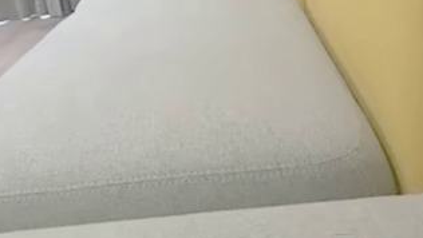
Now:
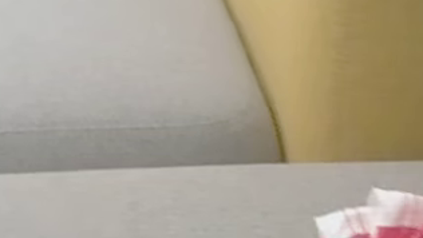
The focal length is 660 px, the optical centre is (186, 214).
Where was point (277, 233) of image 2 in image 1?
out of view
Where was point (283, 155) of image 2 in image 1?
[398, 188]
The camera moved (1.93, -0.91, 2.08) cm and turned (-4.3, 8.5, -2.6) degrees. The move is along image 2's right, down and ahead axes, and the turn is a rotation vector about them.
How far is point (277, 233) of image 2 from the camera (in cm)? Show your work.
Same point in image 1: out of view, so can't triangulate
Estimated depth ≈ 38.0 cm
